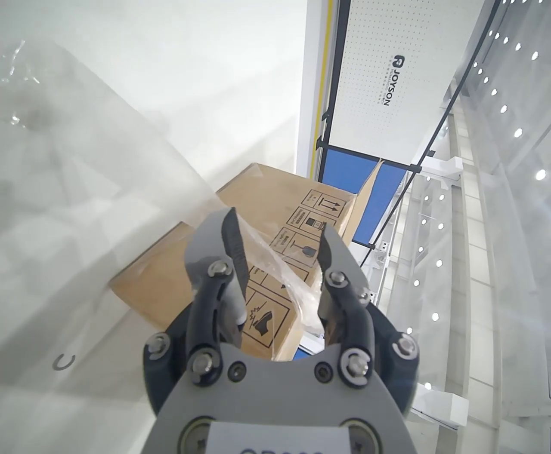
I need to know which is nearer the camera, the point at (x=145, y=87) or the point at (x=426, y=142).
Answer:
the point at (x=145, y=87)
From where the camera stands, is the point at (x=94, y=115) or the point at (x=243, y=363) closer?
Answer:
the point at (x=243, y=363)
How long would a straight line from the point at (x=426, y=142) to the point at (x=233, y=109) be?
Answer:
approximately 2367 mm
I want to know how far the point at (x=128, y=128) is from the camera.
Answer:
approximately 149 mm
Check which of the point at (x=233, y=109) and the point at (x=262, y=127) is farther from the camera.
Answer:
the point at (x=262, y=127)
